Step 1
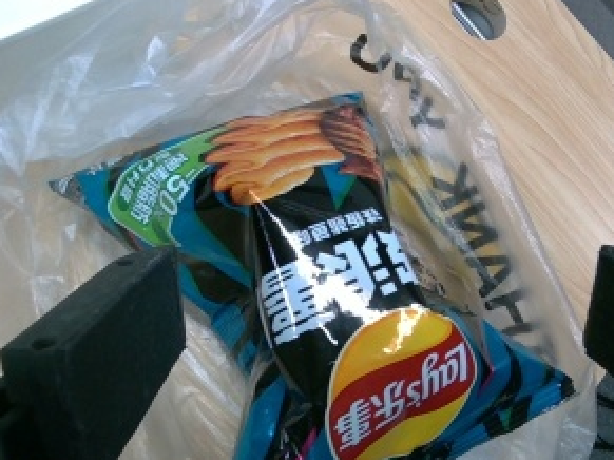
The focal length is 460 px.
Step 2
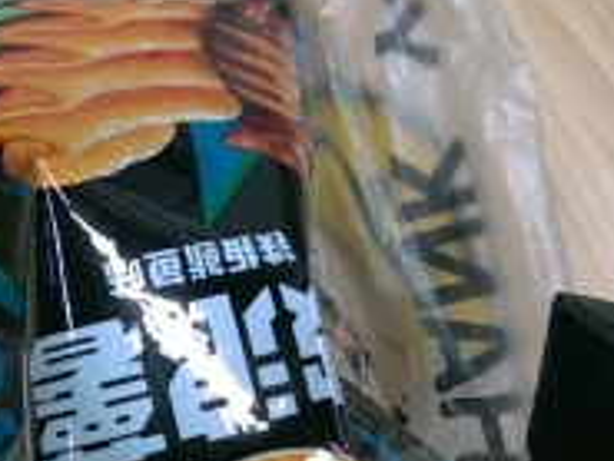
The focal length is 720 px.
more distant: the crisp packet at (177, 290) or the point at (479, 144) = point at (479, 144)
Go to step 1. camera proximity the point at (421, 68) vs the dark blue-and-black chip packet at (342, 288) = dark blue-and-black chip packet at (342, 288)
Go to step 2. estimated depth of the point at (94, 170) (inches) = 4.7
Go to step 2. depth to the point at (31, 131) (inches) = 4.7
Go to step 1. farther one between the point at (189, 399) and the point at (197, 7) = point at (189, 399)
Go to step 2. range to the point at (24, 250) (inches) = 4.7
